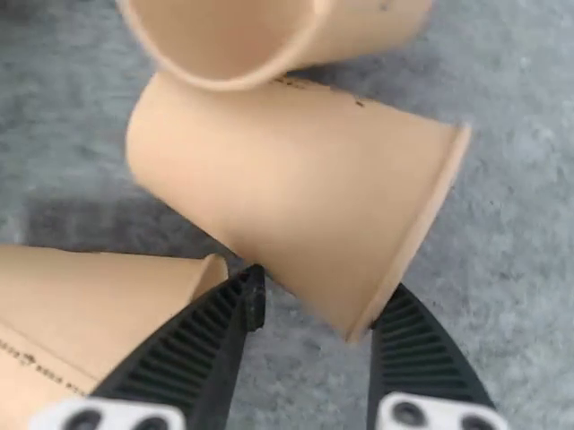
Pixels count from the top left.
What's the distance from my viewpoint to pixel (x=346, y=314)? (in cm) The camera is 11.3 cm from pixel (x=346, y=314).
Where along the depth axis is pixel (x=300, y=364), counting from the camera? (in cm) It's about 17.8 cm away.
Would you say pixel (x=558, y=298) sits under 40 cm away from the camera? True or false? true
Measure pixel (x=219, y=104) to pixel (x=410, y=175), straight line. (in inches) Just about 2.6 in.
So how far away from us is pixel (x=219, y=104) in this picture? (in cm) Looks like 13.4 cm.
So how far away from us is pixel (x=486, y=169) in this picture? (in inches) Approximately 7.2 in.
